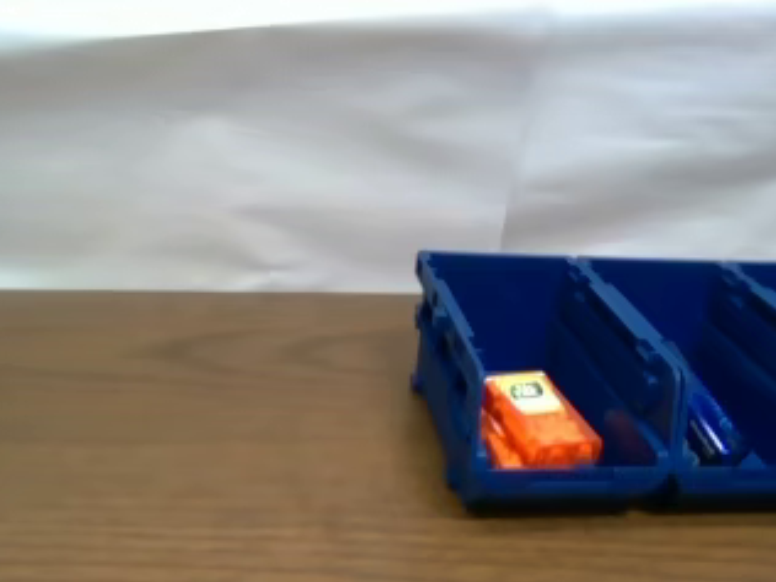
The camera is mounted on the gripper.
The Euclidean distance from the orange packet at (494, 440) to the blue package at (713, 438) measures 11.4 cm.
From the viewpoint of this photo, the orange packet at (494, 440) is 40.0 cm away.
